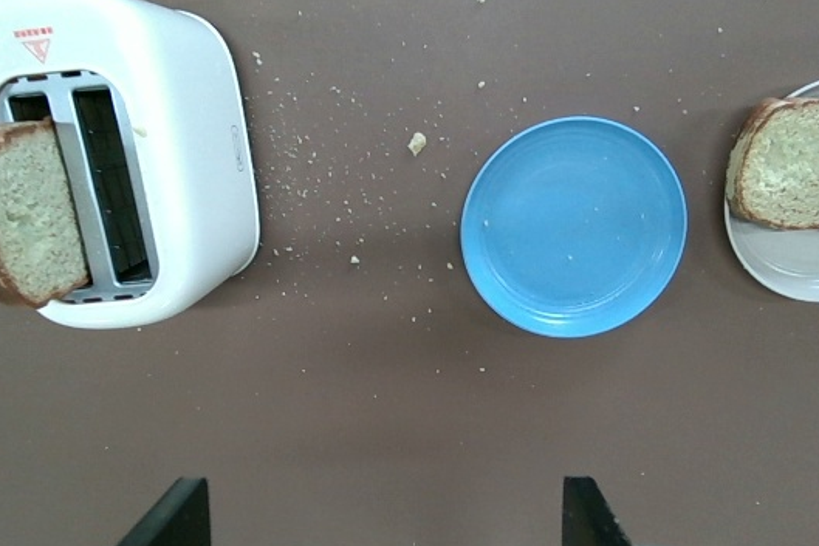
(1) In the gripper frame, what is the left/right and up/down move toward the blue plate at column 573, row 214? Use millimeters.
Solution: It's 142 mm right and 73 mm up.
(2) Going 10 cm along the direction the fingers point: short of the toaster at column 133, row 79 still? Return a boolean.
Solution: True
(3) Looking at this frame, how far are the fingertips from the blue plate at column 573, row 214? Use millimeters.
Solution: Estimated at 415 mm.
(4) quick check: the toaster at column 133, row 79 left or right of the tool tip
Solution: Looks like left.
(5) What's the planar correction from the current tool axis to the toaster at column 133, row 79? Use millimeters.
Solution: It's 171 mm left and 157 mm up in the gripper's frame.
